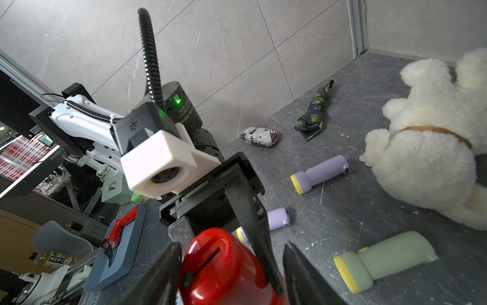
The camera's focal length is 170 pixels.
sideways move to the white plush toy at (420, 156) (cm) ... right: 25.8
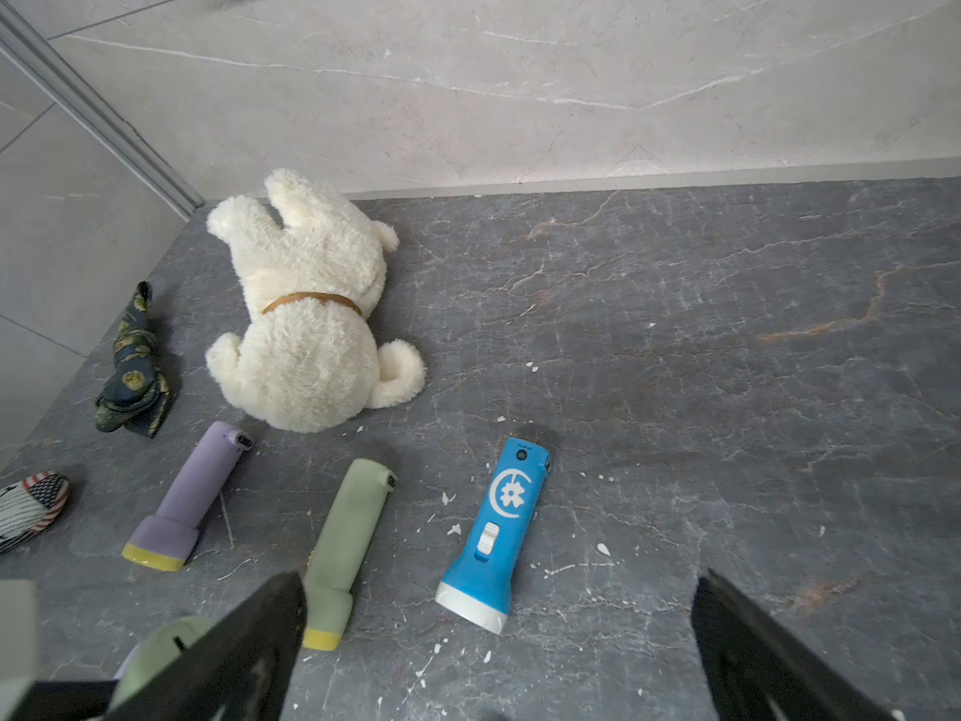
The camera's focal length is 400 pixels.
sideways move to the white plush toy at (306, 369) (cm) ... left: 15.8
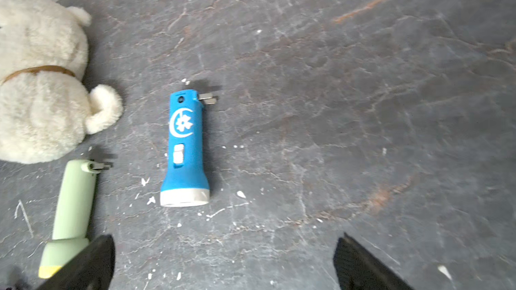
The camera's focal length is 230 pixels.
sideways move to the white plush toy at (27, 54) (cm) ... left: 26.4
